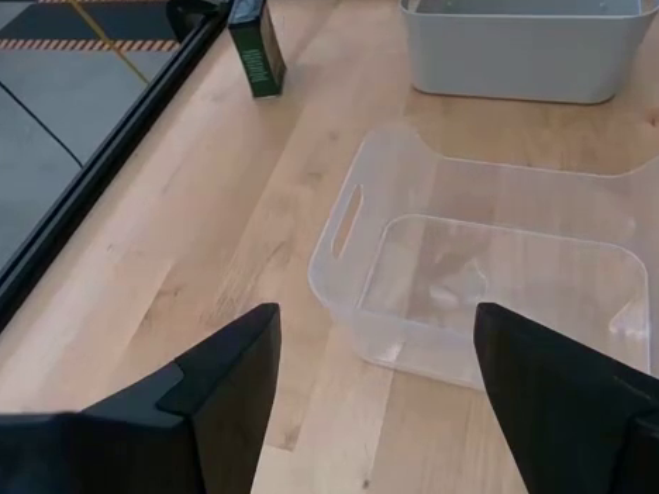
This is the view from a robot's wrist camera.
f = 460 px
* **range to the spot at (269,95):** 470 mm
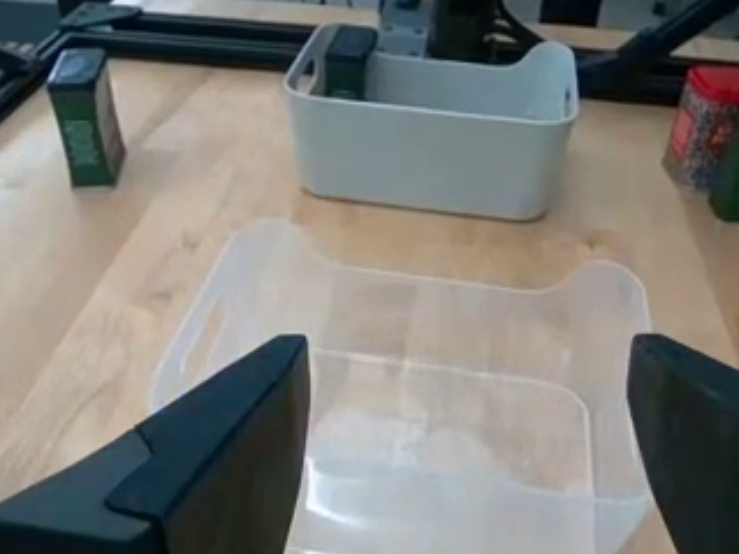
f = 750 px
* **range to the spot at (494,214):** 516 mm
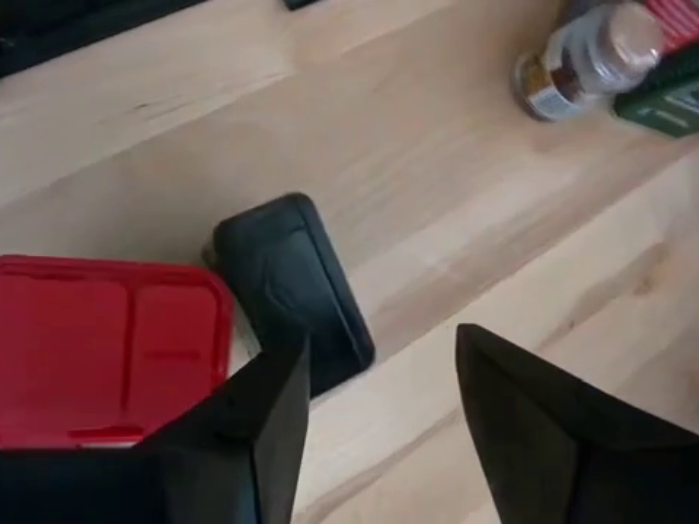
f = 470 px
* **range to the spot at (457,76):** 249 mm
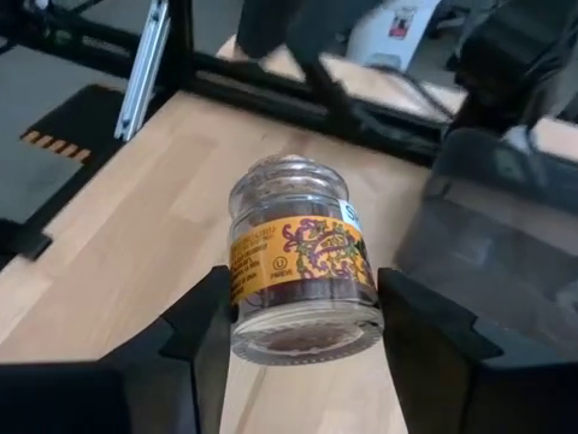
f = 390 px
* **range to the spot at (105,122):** 1690 mm
